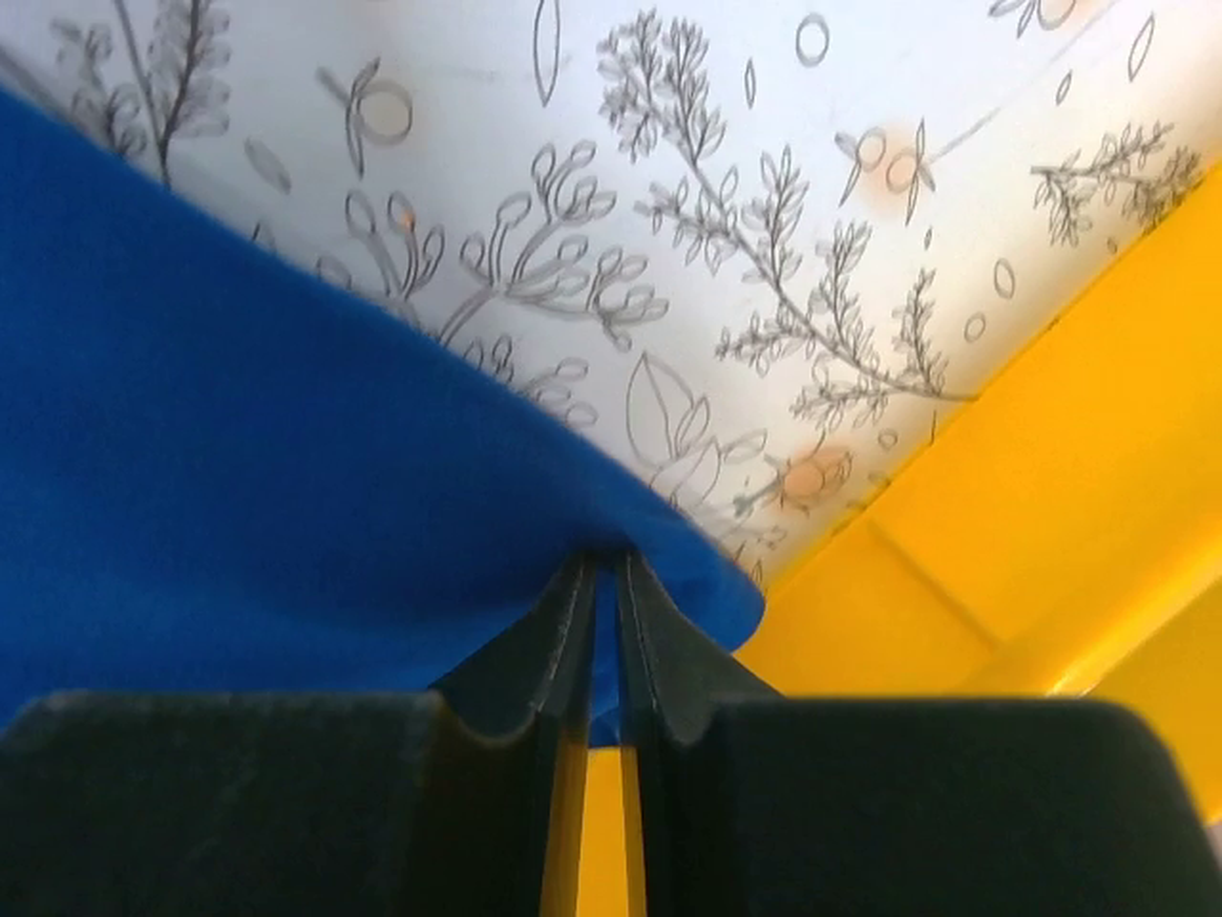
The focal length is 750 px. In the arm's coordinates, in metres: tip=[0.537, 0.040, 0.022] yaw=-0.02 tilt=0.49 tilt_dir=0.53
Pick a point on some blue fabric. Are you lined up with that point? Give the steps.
Blue fabric: at (264, 491)
Going straight down, the gripper lands at: (596, 551)
Gap right in the picture ≈ -0.056 m
Gap up in the picture ≈ 0.033 m
Picture right, in the arm's axes = (cos(yaw), sin(yaw)) = (cos(-0.02), sin(-0.02)) = (1.000, -0.020)
Picture up, in the arm's axes = (-sin(yaw), cos(yaw)) = (0.020, 1.000)
Move = gap right × picture right + gap up × picture up = -0.056 × (1.000, -0.020) + 0.033 × (0.020, 1.000) = (-0.055, 0.034) m
New position = tip + move = (0.537, 0.040) + (-0.055, 0.034) = (0.482, 0.074) m
Distance to move = √((-0.055)² + 0.034²) = 0.065 m
Lined up (within 0.02 m)? 0.065 ≥ 0.02, so no
